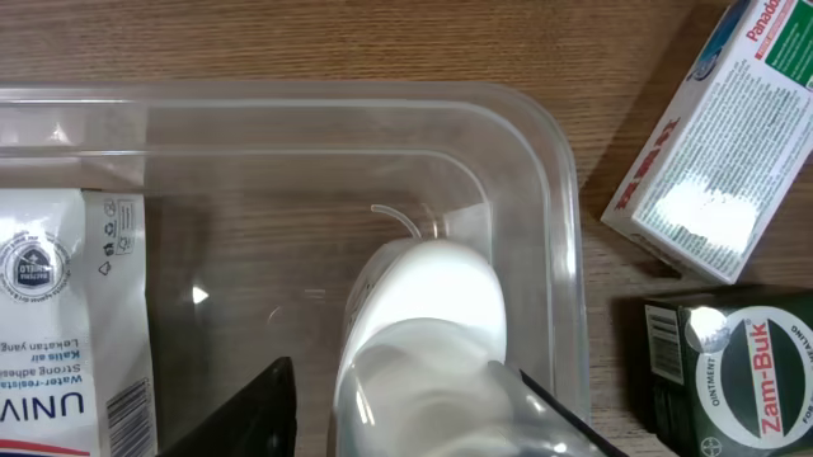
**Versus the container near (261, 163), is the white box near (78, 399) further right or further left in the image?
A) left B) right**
A) left

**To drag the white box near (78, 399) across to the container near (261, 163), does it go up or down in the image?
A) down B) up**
B) up

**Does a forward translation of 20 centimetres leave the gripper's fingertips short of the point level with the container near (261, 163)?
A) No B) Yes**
A) No

